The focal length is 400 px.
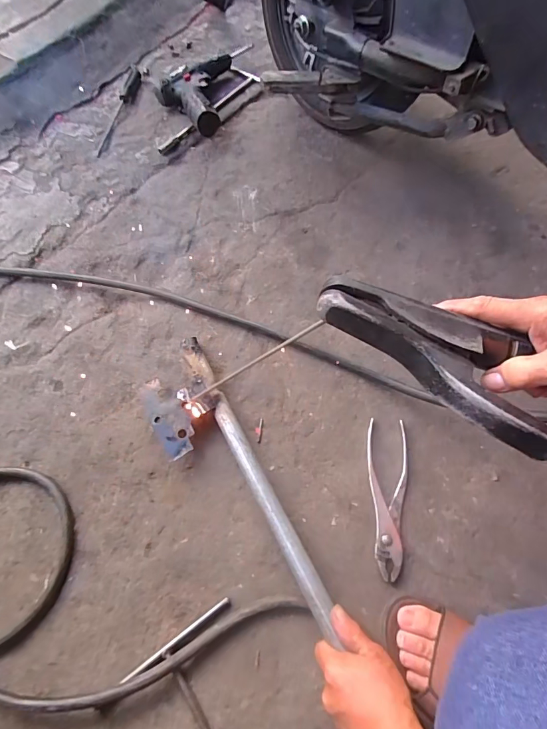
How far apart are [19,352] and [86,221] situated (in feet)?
0.865

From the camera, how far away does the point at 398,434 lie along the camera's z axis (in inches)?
21.51

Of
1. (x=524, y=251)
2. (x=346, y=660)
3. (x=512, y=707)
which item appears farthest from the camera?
(x=524, y=251)

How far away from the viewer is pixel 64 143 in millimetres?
791

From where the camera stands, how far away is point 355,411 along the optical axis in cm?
56.3

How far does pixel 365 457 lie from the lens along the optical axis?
539 millimetres

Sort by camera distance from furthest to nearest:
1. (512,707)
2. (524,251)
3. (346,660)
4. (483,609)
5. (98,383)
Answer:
(524,251) > (98,383) > (483,609) > (346,660) > (512,707)

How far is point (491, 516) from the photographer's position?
510mm

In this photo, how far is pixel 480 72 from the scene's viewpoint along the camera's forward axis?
0.502 meters

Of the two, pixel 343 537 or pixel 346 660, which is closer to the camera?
pixel 346 660

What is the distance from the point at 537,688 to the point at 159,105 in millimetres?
990

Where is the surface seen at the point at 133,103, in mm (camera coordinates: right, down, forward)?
(-297, -553, 840)

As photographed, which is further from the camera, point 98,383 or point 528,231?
point 528,231

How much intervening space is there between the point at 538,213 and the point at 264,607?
29.29 inches

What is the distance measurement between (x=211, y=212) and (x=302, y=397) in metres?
0.375

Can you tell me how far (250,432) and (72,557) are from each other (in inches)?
10.53

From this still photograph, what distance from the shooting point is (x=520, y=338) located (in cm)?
32.1

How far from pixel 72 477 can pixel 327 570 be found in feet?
1.153

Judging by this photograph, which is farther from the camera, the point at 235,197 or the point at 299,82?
the point at 235,197

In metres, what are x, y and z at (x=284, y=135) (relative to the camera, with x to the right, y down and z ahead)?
(0.021, -0.449, 0.780)

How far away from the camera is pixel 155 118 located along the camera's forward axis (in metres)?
0.805

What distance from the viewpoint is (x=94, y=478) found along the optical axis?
0.538 meters

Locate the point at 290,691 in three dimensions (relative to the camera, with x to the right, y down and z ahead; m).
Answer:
(0.019, 0.362, 0.452)
